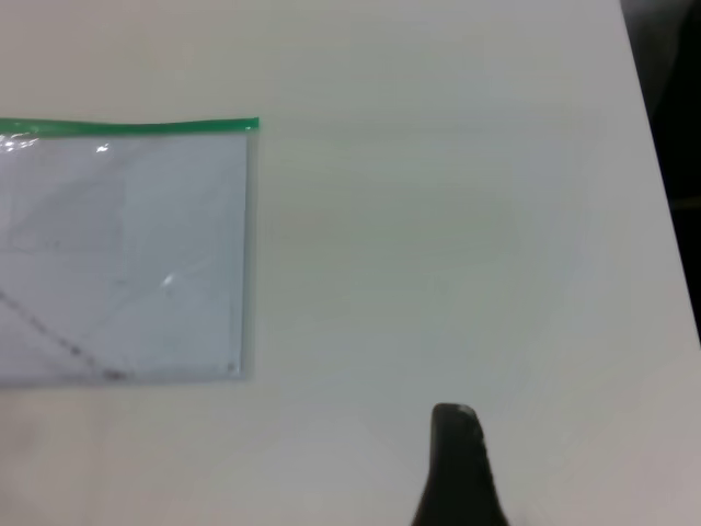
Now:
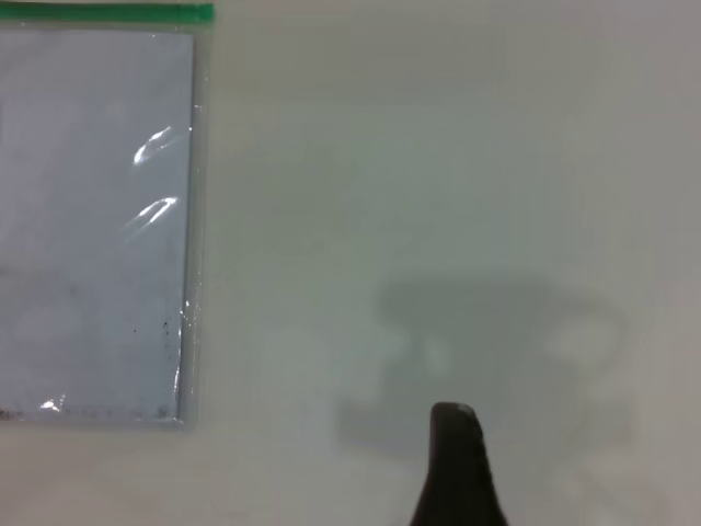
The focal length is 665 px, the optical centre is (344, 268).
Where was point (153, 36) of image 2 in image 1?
[221, 139]
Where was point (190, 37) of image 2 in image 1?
[244, 138]
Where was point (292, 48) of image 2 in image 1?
[310, 142]
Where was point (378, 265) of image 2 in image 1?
[372, 269]
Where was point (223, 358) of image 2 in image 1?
[269, 334]
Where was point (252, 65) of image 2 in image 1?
[284, 153]
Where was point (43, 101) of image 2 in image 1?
[150, 179]
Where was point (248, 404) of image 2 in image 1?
[286, 364]
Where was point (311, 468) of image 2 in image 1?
[332, 405]
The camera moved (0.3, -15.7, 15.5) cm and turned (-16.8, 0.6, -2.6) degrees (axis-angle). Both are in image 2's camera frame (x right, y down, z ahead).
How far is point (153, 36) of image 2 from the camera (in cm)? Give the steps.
Same point in image 1: (221, 139)
Lens distortion: small
Corrected for the turn = (221, 139) rotated by (16.8, -0.6, 2.6) degrees = (211, -89)
Parallax in y = -89 − 36 = -125 px
Pixels from centre = -89 − 268 = -357 px
Depth = (focal length × move down − pixels from centre × move ahead) ÷ parallax = (665 × (-15.7) − (-357) × 15.5) ÷ (-125) = (-10440.5 − (-5533.5)) ÷ (-125) = -4907 ÷ (-125) = 39.3 cm
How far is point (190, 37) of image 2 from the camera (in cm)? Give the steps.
Same point in image 1: (244, 138)
Lens distortion: small
Corrected for the turn = (244, 138) rotated by (16.8, -0.6, 2.6) degrees = (237, -89)
Parallax in y = -89 − 37 = -126 px
Pixels from centre = -89 − 268 = -357 px
Depth = (focal length × move down − pixels from centre × move ahead) ÷ parallax = (665 × (-15.7) − (-357) × 15.5) ÷ (-126) = (-10440.5 − (-5533.5)) ÷ (-126) = -4907 ÷ (-126) = 38.9 cm
